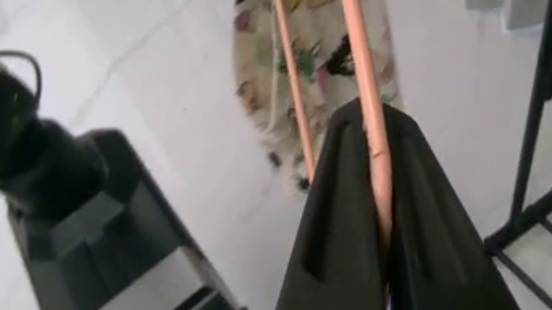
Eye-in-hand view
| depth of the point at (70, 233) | 0.54 m |
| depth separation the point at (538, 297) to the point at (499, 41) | 0.51 m |
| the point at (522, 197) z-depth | 1.07 m |
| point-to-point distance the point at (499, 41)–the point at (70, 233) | 1.47 m |
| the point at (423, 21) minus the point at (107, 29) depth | -0.33 m |
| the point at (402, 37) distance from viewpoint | 1.69 m |
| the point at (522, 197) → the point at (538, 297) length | 0.22 m |
